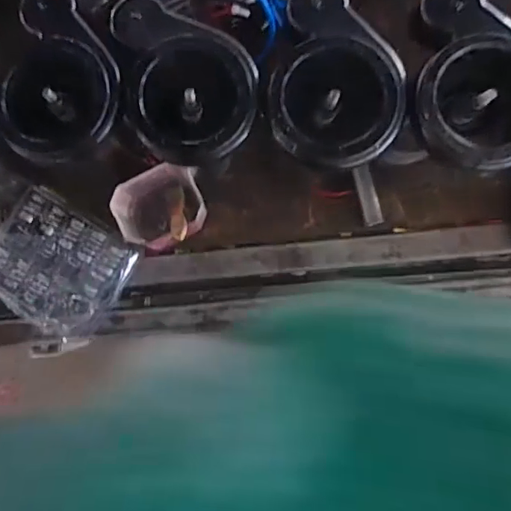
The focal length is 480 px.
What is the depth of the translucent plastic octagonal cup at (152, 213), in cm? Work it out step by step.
Edges: (119, 229), (198, 188)
Actual span ≈ 10.1 cm
Span in the image = √((198 − 119)² + (229 − 188)²) = 89 px
Depth = focal length × actual span / span in the image = 480 × 10.1 / 89 = 54.5 cm
